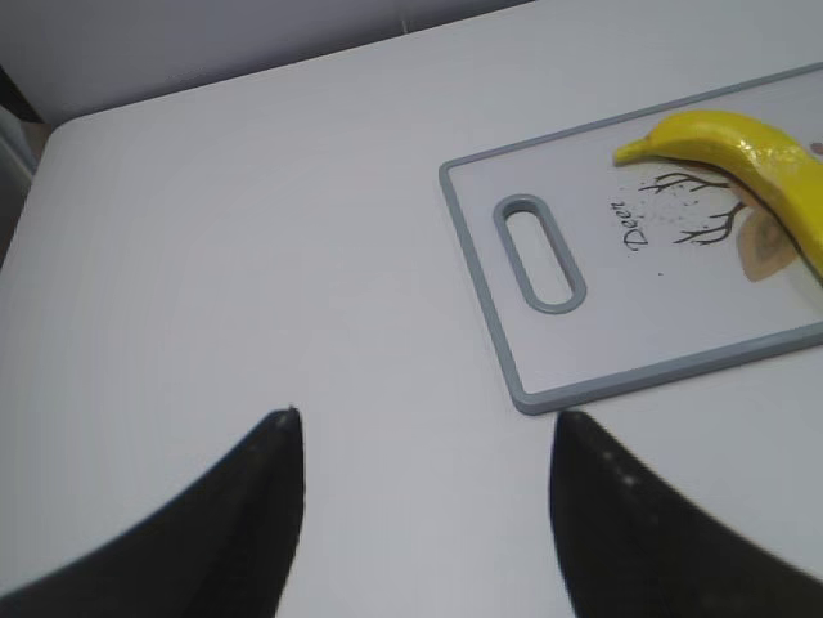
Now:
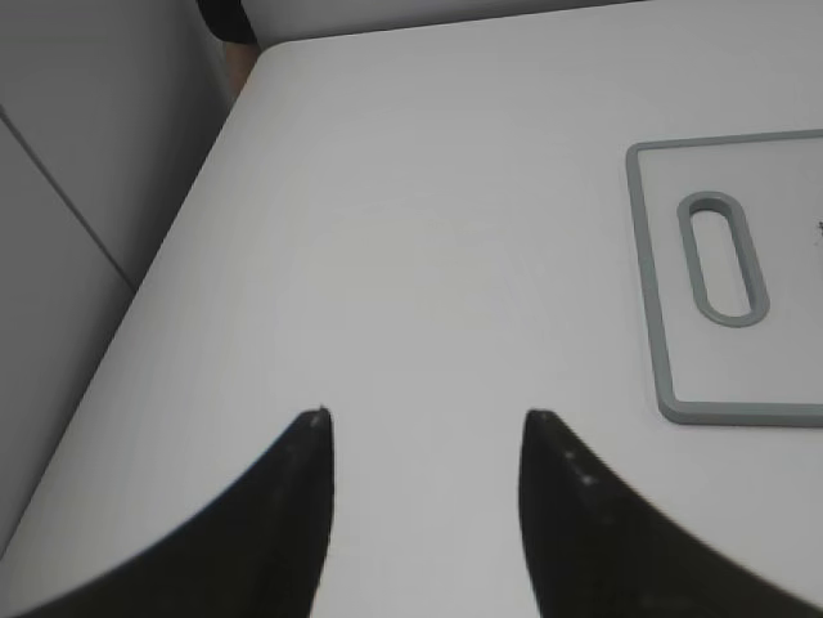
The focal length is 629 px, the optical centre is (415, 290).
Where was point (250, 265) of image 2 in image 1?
[74, 358]
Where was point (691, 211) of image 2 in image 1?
[505, 215]
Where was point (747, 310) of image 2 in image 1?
[570, 296]
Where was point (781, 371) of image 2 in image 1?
[607, 344]
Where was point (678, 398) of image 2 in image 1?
[526, 391]
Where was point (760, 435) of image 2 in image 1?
[602, 406]
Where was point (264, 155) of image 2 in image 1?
[71, 236]
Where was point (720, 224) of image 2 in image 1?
[532, 222]
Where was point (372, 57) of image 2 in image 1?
[173, 117]
